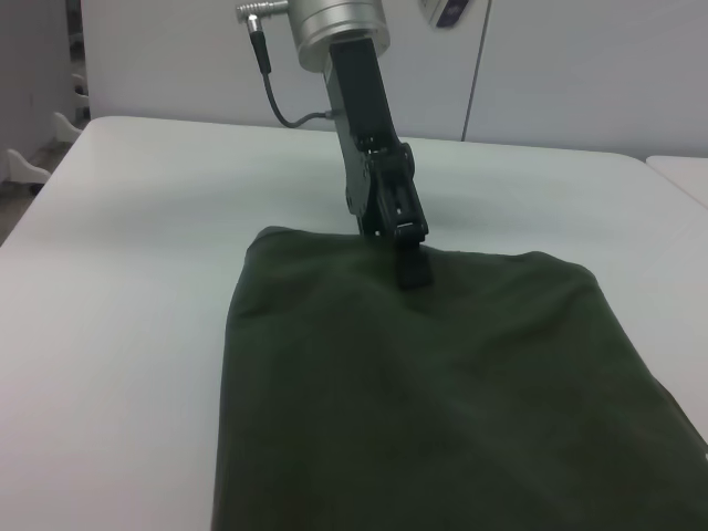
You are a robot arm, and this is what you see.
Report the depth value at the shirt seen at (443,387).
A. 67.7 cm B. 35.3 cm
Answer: B. 35.3 cm
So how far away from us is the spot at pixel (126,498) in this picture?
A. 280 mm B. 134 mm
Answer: A. 280 mm
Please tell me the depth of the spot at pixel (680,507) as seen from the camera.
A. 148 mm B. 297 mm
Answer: B. 297 mm
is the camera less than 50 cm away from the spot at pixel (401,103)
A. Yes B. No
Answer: B. No
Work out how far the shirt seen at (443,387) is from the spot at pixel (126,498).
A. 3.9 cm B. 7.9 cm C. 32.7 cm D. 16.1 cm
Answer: D. 16.1 cm
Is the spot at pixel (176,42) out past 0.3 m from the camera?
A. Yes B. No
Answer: A. Yes
